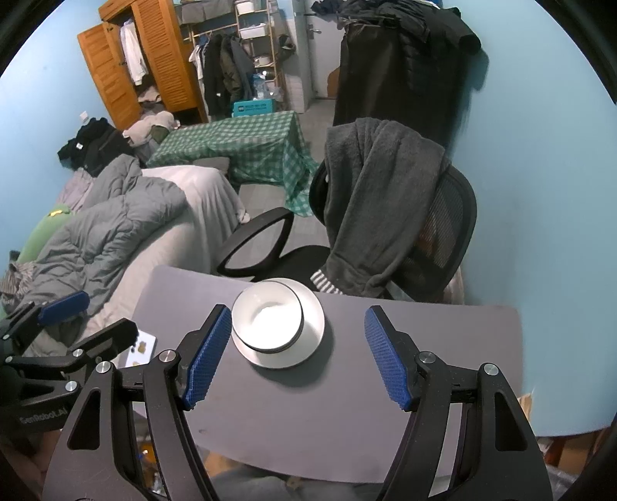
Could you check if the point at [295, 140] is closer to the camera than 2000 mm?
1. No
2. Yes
2
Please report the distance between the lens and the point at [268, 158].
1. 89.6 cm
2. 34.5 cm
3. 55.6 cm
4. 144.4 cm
4
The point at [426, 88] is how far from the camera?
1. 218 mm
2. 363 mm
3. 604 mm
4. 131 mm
3
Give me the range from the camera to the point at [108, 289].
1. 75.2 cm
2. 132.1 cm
1
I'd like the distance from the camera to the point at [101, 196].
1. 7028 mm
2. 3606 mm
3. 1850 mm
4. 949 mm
4
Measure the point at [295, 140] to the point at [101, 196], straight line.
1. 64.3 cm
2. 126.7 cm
2
